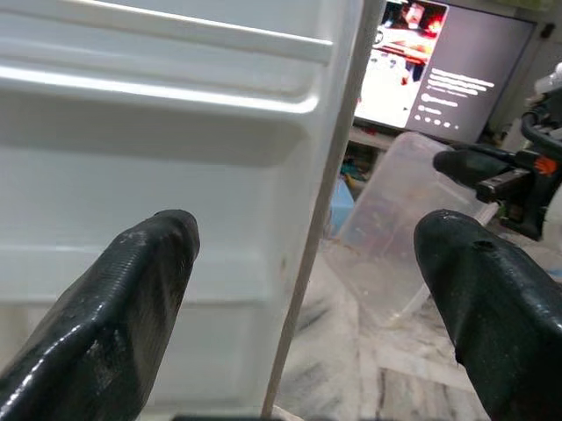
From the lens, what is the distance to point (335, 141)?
0.29m

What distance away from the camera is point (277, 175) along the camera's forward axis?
345 millimetres

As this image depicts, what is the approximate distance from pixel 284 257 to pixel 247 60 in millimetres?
190

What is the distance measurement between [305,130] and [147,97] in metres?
0.12

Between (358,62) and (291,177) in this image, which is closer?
(358,62)

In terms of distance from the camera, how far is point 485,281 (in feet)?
0.24

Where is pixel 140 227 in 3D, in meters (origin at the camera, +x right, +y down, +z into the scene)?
(-0.032, 0.004, 0.081)

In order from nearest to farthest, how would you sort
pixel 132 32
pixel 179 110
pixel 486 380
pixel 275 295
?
1. pixel 486 380
2. pixel 132 32
3. pixel 179 110
4. pixel 275 295

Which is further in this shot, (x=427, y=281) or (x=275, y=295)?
(x=275, y=295)

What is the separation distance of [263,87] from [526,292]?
0.24 meters

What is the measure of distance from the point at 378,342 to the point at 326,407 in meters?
0.30

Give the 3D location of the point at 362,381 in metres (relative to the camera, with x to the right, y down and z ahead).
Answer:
(0.225, 0.491, 1.018)

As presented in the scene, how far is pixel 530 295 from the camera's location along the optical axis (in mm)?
63

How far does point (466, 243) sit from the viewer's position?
3.29 inches

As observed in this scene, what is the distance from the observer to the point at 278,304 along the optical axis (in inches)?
15.11

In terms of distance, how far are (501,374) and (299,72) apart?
0.25 meters

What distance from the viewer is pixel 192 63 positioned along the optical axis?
253mm

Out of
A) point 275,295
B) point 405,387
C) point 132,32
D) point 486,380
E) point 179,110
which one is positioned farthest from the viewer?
point 405,387

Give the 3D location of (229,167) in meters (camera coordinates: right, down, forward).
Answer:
(-0.050, -0.040, 0.336)

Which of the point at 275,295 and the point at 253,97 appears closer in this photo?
the point at 253,97

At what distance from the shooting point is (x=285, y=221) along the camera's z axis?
35.2 cm

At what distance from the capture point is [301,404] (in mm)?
933

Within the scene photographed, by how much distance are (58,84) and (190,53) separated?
0.295 feet
